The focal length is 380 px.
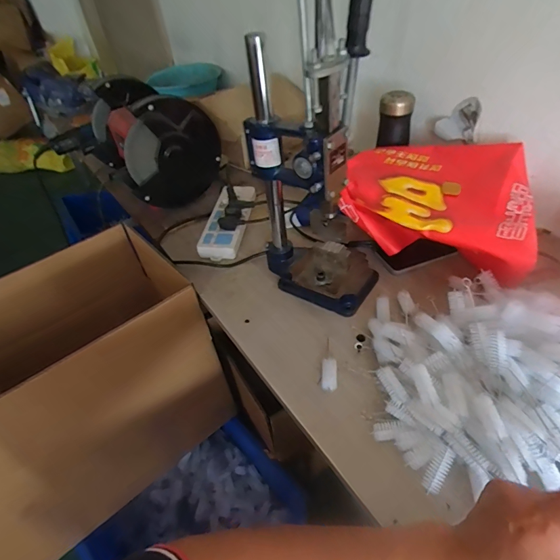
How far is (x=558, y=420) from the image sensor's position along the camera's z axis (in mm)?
388

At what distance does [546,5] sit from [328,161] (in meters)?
0.474

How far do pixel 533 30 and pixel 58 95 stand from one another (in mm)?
1804

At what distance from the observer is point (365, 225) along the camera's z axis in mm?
664

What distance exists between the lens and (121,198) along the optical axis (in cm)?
114.0

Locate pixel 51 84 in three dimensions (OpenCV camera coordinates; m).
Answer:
(-0.953, -0.812, 1.581)

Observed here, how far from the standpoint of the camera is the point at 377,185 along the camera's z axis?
66.4 centimetres

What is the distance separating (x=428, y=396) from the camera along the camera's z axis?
1.402 feet

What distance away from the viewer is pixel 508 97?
27.59 inches

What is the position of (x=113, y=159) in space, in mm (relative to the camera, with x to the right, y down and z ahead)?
(-476, -345, 1082)

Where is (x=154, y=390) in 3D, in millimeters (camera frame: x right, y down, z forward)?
(-233, 204, 696)

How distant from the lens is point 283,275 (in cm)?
68.1

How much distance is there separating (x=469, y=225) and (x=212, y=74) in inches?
53.83

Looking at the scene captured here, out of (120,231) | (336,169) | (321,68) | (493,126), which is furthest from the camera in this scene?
(120,231)

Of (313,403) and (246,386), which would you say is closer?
(313,403)

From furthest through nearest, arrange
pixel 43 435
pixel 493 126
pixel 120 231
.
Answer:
pixel 120 231 → pixel 493 126 → pixel 43 435

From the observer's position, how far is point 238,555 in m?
0.321

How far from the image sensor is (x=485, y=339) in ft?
1.482

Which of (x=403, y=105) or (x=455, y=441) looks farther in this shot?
(x=403, y=105)

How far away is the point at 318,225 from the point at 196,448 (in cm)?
79.3

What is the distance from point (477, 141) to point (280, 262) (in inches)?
19.06

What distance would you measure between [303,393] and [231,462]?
65.1 cm

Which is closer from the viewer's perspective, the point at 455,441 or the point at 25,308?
the point at 455,441
